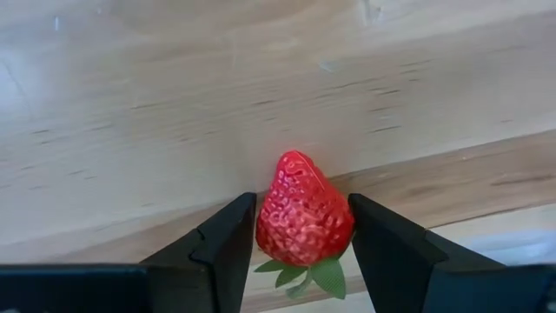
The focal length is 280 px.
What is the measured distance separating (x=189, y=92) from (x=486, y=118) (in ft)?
0.314

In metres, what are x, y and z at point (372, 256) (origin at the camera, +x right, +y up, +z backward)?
(0.028, -0.029, -0.085)

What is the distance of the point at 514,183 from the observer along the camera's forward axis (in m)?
0.113

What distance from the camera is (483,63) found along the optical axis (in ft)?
0.269

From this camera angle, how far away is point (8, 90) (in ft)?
0.241

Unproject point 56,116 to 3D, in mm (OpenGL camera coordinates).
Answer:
(-63, 12, -79)

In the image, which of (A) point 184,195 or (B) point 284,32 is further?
(A) point 184,195

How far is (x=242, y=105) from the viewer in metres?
0.082

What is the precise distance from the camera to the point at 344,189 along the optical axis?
10.6cm

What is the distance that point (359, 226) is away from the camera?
0.093m

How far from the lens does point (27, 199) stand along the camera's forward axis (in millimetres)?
95

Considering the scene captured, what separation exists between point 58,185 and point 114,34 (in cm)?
5.7

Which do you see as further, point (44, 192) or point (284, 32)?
point (44, 192)

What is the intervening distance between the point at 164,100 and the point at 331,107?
0.049 meters

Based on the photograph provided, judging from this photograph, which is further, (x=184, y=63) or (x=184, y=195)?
(x=184, y=195)

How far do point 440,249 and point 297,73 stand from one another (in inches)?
2.24

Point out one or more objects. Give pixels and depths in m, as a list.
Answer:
- green leaves (314, 276): 0.087 m
- red strawberry (304, 218): 0.082 m

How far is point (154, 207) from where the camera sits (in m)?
0.102
